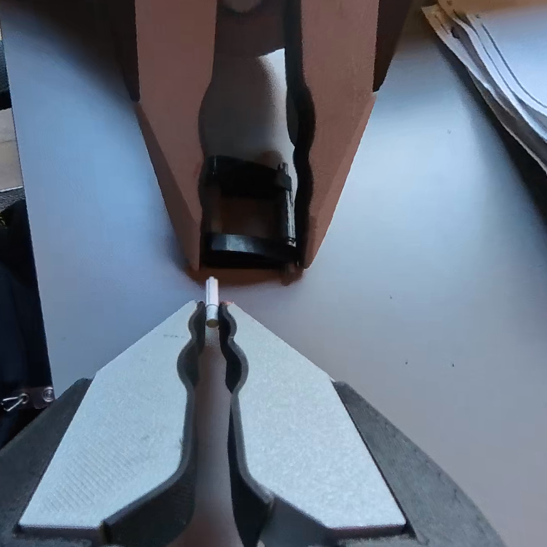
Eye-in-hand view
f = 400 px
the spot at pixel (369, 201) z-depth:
20.1 centimetres
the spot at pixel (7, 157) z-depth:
108.3 centimetres
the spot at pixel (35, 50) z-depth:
21.7 centimetres
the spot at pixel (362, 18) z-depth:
14.5 centimetres
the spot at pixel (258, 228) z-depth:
18.5 centimetres
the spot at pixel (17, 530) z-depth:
5.1 centimetres
